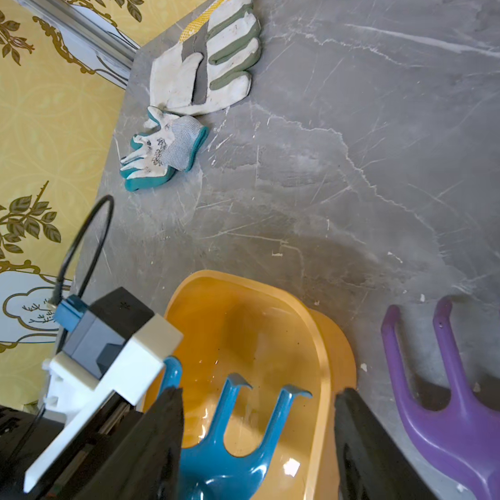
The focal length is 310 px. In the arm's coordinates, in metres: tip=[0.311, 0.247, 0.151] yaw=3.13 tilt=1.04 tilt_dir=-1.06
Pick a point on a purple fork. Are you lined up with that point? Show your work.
Purple fork: at (498, 451)
Going straight down, the gripper lands at: (389, 384)
Offset right in the image ≈ 0.047 m
Offset up in the image ≈ -0.026 m
Image right, in the arm's axes = (cos(yaw), sin(yaw)) = (cos(3.13), sin(3.13)) = (-1.000, 0.012)
Image up, in the arm's axes = (-sin(yaw), cos(yaw)) = (-0.012, -1.000)
Move = offset right * image right + offset up * image up = 0.047 * (-1.000, 0.012) + (-0.026) * (-0.012, -1.000) = (-0.047, 0.027) m
Target = tip + move = (0.311, 0.247) + (-0.047, 0.027) = (0.264, 0.274) m
Distance to move = sqrt((-0.047)^2 + 0.027^2) = 0.054 m
Lined up (within 0.02 m)? 0.054 >= 0.02, so no
